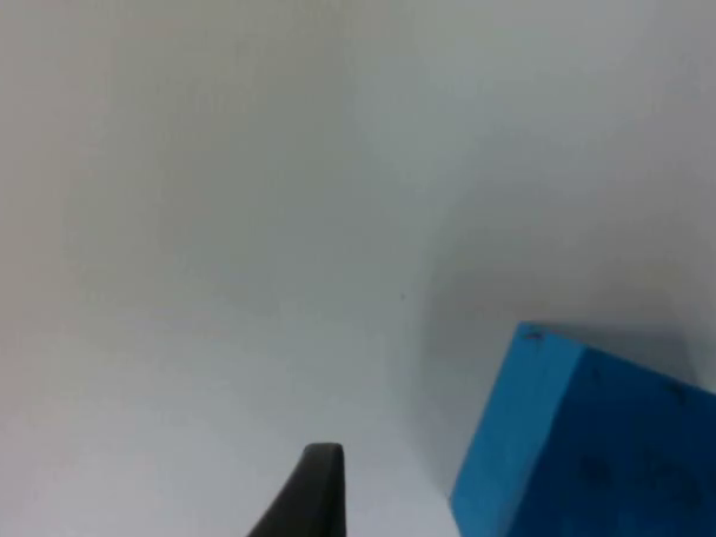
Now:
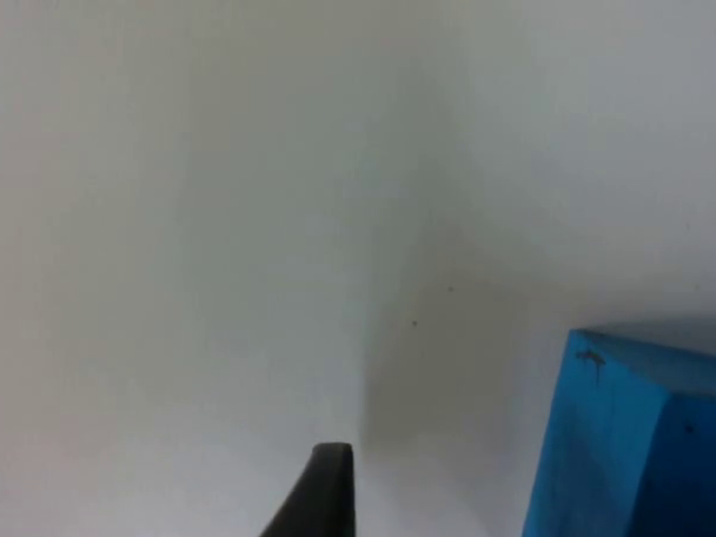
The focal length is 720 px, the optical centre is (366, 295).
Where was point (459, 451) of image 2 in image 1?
[416, 403]
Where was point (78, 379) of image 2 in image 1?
[123, 295]
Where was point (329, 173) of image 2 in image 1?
[356, 170]
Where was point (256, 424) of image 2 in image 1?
[260, 356]
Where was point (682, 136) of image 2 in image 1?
[621, 194]
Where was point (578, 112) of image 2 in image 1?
[550, 161]
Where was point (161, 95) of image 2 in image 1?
[238, 86]
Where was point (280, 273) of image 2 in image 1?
[303, 240]
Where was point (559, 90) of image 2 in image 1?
[539, 142]
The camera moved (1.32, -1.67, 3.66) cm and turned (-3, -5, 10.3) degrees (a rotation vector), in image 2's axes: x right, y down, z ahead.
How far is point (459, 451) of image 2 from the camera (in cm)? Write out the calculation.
Same point in image 1: (416, 403)
Lens distortion: small
Corrected for the turn = (416, 403) rotated by (3, 5, -10.3) degrees = (494, 350)
Parallax in y = 350 - 451 = -101 px
Pixels from centre = 350 - 295 = 55 px
Depth = (focal length * move down - pixels from centre * move ahead) / parallax = (720 * (-1.67) - 55 * 3.66) / (-101) = (-1202.4 - 201.3) / (-101) = -1403.7 / (-101) = 13.9 cm
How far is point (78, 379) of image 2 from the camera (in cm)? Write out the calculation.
Same point in image 1: (123, 295)
Lens distortion: small
Corrected for the turn = (123, 295) rotated by (3, 5, -10.3) degrees = (191, 295)
Parallax in x = 191 - 78 = 113 px
Pixels from centre = 191 - 366 = -175 px
Depth = (focal length * move right - pixels from centre * move ahead) / parallax = (720 * 1.32 - (-175) * 3.66) / 113 = (950.4 - (-640.5)) / 113 = 1590.9 / 113 = 14.1 cm
